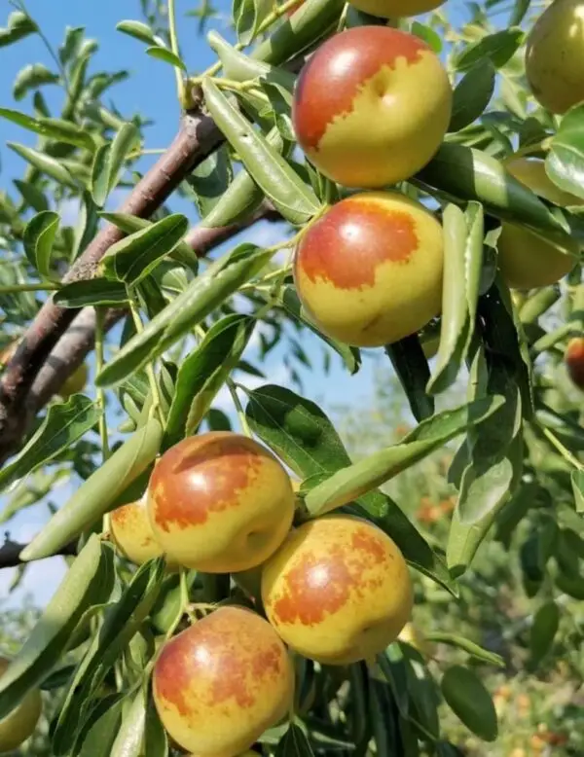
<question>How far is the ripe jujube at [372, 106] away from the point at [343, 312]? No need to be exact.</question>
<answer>around 2 inches</answer>
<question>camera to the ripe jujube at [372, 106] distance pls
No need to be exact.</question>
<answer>around 13 inches</answer>
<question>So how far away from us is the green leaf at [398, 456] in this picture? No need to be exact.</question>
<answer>around 14 inches</answer>
